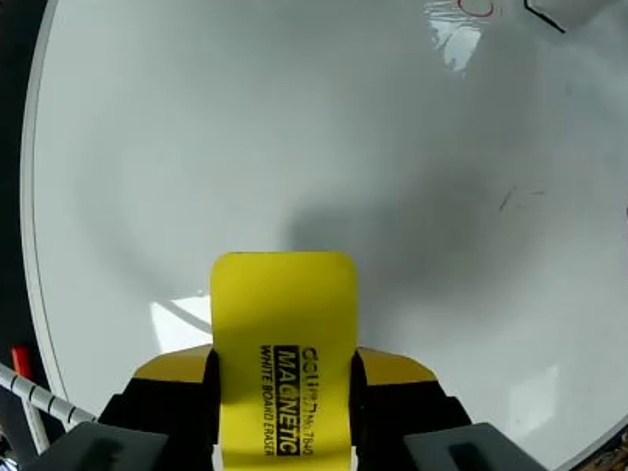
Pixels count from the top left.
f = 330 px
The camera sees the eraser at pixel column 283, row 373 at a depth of 9.5 centimetres.
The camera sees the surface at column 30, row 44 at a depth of 18.5 centimetres.
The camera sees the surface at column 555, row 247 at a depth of 18.5 centimetres.
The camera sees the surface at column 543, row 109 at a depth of 18.8 centimetres.
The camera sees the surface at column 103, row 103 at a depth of 18.4 centimetres.
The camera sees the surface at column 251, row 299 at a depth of 9.6 centimetres.
